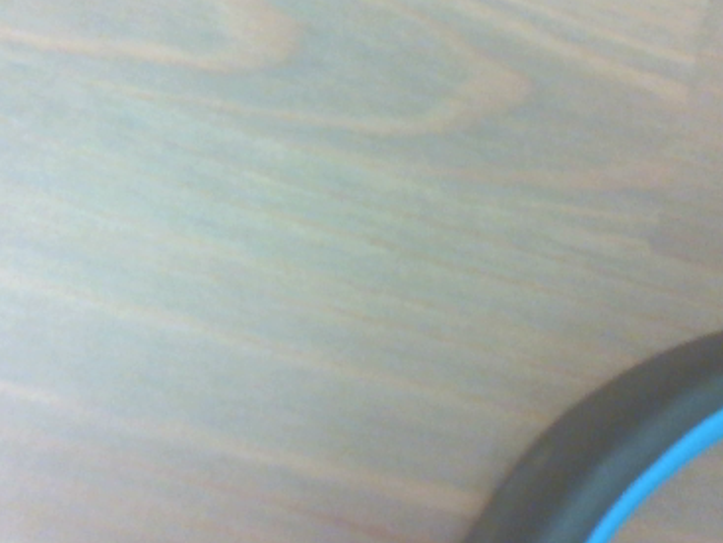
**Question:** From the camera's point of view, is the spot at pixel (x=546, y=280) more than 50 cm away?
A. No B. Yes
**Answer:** A.

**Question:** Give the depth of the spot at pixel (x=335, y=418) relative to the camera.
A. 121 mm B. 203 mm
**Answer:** B.

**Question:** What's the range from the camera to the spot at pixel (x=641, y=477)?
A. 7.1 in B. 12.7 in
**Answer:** A.

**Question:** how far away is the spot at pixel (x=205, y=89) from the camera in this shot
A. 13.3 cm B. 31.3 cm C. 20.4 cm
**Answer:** C.

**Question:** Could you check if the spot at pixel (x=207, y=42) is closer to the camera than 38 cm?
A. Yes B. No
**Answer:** A.

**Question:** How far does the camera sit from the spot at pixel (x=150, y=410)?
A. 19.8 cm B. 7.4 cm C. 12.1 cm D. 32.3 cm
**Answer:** A.

